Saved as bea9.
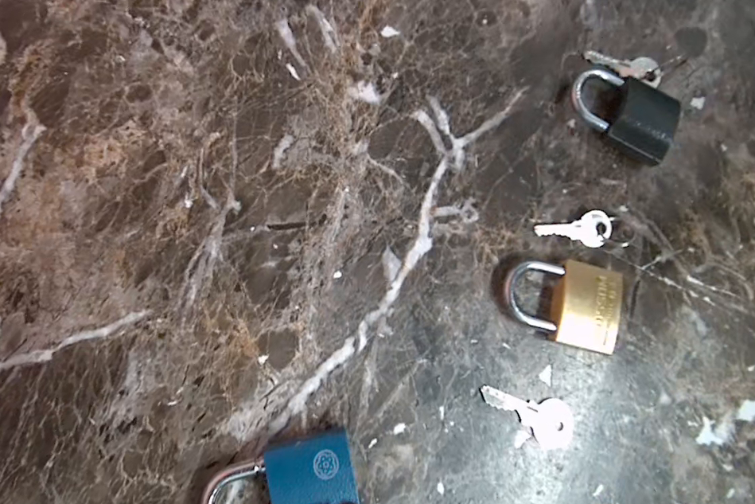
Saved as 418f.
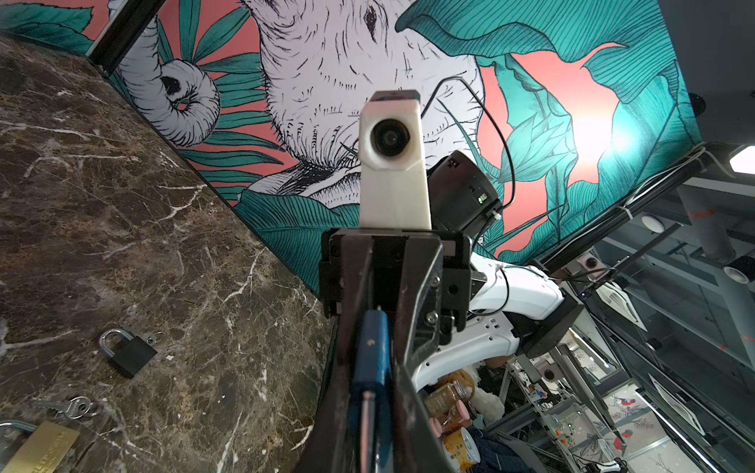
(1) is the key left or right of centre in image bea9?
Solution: Right
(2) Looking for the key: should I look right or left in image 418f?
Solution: Left
